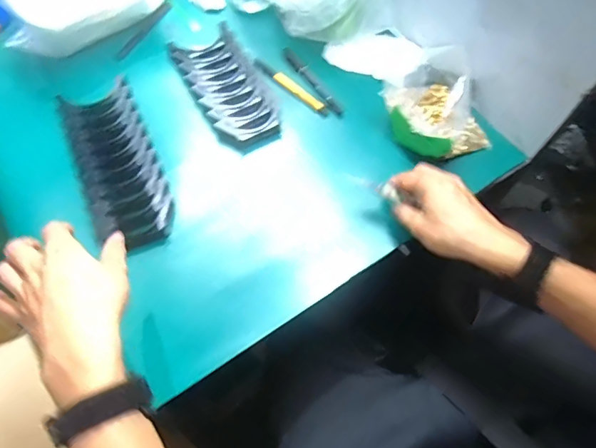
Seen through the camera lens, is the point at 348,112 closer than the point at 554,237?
Yes

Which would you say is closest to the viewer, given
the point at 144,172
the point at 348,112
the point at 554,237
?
the point at 144,172

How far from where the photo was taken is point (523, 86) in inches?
21.49

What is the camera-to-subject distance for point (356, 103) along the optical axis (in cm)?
61.5

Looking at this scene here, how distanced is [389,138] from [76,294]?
16.36 inches

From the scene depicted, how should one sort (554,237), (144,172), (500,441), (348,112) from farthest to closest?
(554,237) → (348,112) → (144,172) → (500,441)

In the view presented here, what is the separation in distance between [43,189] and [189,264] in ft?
0.687

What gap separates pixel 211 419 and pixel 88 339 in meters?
0.518

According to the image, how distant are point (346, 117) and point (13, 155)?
0.428 meters

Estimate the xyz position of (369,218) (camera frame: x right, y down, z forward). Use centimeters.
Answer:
(8.7, -0.7, 55.7)

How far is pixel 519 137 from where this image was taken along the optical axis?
22.96 inches

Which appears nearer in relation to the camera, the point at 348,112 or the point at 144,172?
the point at 144,172

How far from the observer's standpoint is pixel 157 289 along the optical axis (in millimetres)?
498

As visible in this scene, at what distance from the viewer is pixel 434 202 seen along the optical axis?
0.447m

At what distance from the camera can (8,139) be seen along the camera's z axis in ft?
1.929

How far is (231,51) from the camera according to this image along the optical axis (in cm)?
65.5

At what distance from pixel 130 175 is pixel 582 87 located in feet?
1.661

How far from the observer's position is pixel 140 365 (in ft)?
1.503

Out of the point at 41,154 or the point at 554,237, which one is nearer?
the point at 41,154

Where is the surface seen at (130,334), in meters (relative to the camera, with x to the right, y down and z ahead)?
(-0.172, 0.113, 0.469)

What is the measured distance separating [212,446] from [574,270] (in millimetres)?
599

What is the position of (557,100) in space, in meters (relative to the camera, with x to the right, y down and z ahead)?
(0.290, -0.138, 0.512)

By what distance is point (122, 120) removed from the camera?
22.88 inches
